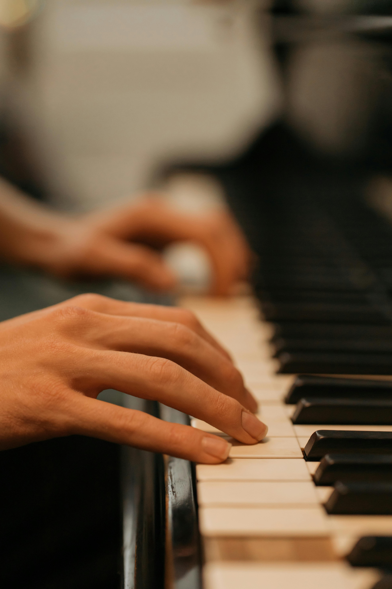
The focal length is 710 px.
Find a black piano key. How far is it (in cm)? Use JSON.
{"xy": [323, 313], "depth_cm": 45.0}
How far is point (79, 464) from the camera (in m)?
0.40
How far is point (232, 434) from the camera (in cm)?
32.2
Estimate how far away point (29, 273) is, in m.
0.54
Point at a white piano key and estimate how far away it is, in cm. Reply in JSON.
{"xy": [262, 522], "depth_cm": 28.7}
